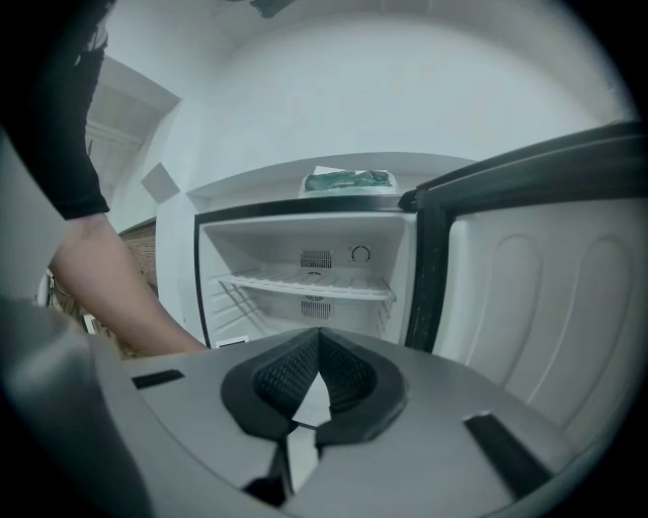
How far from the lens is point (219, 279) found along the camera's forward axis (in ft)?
1.00

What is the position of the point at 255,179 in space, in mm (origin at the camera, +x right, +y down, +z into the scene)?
(-304, -343, 612)

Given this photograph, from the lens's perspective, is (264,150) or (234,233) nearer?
(234,233)

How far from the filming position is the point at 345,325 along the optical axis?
0.41 meters

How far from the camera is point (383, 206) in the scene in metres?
0.18

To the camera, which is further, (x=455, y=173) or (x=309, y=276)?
(x=309, y=276)

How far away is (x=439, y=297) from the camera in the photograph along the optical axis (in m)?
0.11

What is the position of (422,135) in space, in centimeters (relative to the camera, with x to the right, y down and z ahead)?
(32.1, -39.2, 36.5)

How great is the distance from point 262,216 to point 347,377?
0.744 ft

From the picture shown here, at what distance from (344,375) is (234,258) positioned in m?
0.36

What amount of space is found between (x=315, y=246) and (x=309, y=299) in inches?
6.21

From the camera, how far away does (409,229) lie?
0.17 metres

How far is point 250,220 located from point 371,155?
42.9cm

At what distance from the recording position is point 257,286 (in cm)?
27.5

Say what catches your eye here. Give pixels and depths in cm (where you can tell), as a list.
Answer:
- fridge door [538,292]
- white wire shelf [304,285]
- small white fridge [304,258]: 43.3 cm

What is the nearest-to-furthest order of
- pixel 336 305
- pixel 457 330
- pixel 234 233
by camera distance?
pixel 457 330 → pixel 234 233 → pixel 336 305

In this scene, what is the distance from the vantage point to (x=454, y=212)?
0.10 m

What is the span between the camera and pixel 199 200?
75.7 cm
